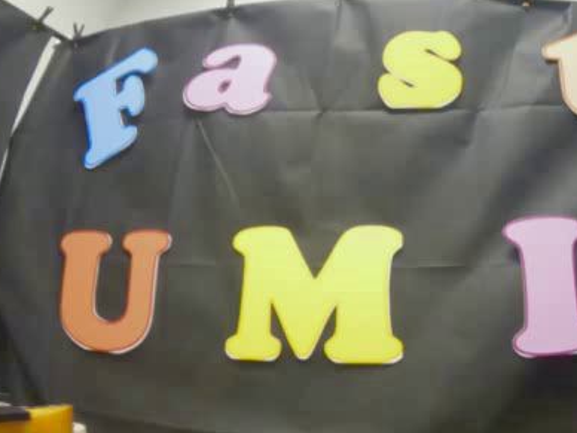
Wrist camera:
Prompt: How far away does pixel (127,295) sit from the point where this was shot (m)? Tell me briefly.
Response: Estimated at 1.052 m.

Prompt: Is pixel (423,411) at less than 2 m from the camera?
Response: Yep.

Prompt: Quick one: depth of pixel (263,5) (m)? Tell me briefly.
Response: It's roughly 1.275 m from the lens.

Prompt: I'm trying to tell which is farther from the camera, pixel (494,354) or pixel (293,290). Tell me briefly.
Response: Pixel (293,290) is the more distant one.

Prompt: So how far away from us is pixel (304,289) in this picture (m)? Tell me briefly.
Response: The camera is 0.954 m from pixel (304,289).

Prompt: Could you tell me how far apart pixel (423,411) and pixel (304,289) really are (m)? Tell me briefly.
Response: Approximately 0.358 m.

